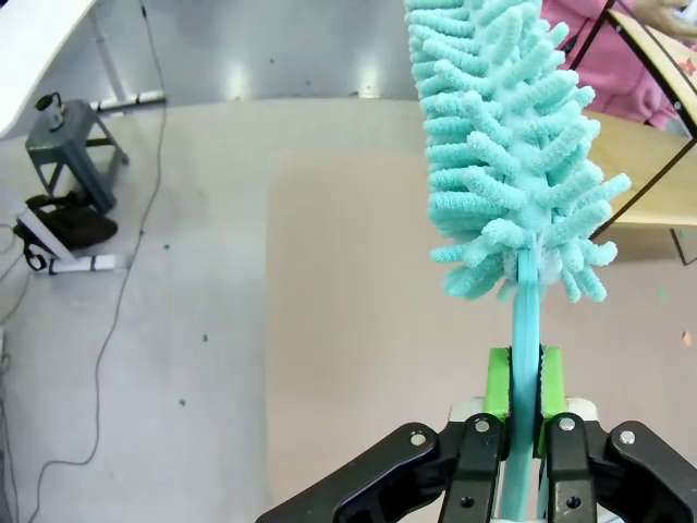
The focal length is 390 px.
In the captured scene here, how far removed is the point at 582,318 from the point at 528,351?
2.076 feet

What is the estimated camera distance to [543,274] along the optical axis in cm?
13.8

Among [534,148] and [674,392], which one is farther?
[674,392]

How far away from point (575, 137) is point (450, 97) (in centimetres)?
5.2

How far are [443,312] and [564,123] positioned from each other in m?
0.43

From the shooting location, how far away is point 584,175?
125 millimetres

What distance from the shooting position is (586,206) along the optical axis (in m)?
0.13

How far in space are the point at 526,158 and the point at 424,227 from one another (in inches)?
19.10

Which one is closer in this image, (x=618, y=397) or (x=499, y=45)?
(x=499, y=45)

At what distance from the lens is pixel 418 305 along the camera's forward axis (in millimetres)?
544

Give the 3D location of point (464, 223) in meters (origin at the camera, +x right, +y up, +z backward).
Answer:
(0.042, 0.023, -0.148)

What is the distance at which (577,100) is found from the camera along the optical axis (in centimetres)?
13.7

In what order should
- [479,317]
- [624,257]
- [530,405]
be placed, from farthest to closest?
[624,257], [479,317], [530,405]

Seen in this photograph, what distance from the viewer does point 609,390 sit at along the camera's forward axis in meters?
0.60

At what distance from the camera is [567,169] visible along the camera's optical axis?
13.5cm

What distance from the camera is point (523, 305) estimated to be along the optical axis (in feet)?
0.44

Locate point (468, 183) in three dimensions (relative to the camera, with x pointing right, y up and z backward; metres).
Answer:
(0.040, 0.035, -0.132)

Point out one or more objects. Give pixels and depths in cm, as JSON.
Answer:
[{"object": "duster", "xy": [501, 143], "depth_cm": 13.8}]
